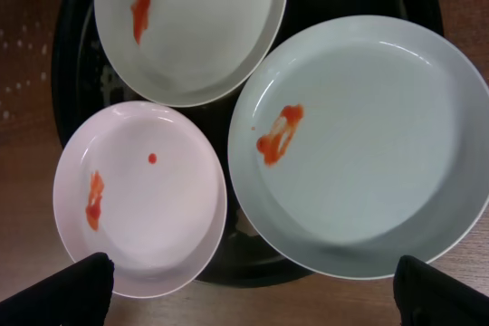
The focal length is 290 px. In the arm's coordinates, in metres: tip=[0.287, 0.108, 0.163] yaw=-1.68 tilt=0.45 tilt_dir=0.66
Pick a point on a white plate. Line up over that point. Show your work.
White plate: pixel (372, 195)
Going straight down, the gripper lands at: (313, 184)
Gap right in the image ~ 0.047 m
Gap up in the image ~ -0.005 m
Image right, in the arm's axes = (cos(yaw), sin(yaw)) = (cos(-1.68), sin(-1.68)) = (-0.109, -0.994)
Image up, in the arm's axes = (-sin(yaw), cos(yaw)) = (0.994, -0.109)
Move = gap right * image right + gap up * image up = 0.047 * (-0.109, -0.994) + (-0.005) * (0.994, -0.109) = (-0.010, -0.046) m
Goal = tip + move = (0.287, 0.108) + (-0.010, -0.046) = (0.277, 0.062) m
Distance to move = sqrt((-0.010)**2 + (-0.046)**2) = 0.047 m
Already lined up (within 0.02 m)? 0.047 >= 0.02, so no
